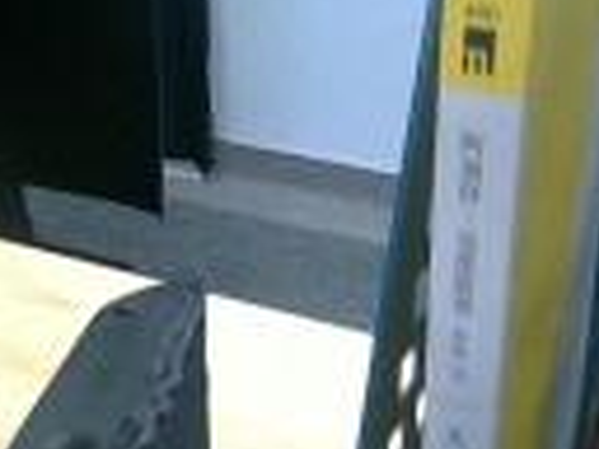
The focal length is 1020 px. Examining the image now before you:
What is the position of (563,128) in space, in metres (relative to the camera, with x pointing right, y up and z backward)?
(0.047, 0.017, -0.178)

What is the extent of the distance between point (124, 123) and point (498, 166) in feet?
4.794

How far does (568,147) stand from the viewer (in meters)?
0.183

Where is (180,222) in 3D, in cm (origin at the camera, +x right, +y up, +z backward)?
(-22.8, 0.1, -200.2)

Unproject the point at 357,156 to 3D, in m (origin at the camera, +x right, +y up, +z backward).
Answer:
(0.116, 0.128, -1.972)

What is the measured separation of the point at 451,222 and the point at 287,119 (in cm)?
186.3

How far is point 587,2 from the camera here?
6.71 inches

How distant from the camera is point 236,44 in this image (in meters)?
2.012

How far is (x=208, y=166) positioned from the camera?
2133 millimetres

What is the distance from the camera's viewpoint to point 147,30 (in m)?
1.495

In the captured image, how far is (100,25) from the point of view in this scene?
1.521 meters

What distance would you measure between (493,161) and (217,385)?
0.294 meters

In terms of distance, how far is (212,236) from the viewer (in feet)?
6.388

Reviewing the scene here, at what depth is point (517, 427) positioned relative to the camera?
0.200 meters

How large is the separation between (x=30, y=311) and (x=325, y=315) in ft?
3.953

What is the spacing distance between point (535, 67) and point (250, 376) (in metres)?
0.304

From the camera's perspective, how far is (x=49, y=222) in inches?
78.79
